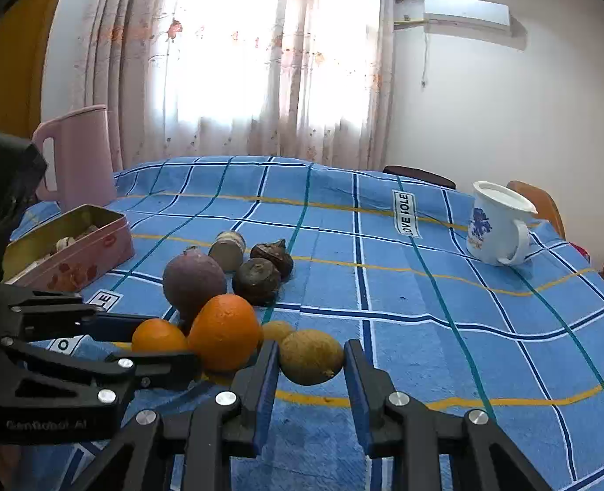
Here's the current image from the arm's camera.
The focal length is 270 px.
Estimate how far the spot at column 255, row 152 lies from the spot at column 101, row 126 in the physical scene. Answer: 1.121 m.
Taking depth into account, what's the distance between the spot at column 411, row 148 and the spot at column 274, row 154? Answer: 1.497 m.
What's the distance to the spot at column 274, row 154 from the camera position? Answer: 1.468 m.
